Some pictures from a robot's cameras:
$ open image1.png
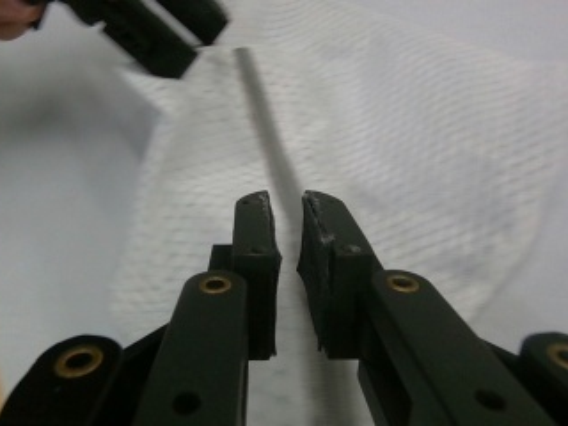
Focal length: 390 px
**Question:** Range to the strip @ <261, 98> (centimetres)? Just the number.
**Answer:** 24.9

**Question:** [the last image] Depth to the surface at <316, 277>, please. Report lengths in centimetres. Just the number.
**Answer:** 8.7

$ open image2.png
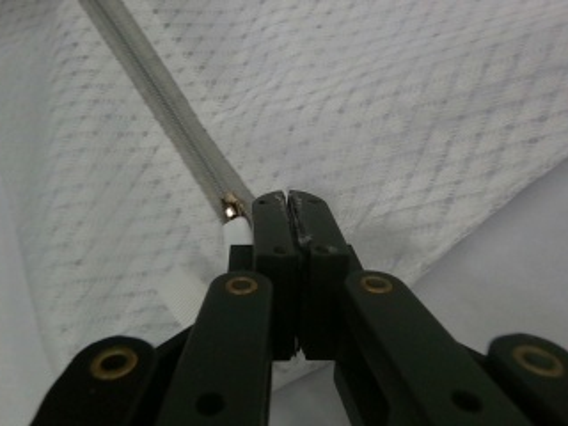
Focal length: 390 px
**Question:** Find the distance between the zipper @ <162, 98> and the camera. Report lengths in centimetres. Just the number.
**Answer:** 14.4

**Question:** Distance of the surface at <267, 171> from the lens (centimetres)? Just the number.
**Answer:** 11.9

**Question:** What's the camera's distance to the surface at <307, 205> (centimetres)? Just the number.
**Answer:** 9.6

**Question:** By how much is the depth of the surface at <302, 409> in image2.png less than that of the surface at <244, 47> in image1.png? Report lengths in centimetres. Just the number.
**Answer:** 18.4

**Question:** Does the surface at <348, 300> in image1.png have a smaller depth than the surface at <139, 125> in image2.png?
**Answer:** yes

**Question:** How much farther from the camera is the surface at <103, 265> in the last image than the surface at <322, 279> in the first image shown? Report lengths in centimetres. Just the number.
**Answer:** 3.0

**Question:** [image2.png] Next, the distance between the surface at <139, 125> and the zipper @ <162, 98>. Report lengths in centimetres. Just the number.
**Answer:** 1.5

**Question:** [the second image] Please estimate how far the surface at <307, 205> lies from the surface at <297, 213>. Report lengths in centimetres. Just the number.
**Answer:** 0.4

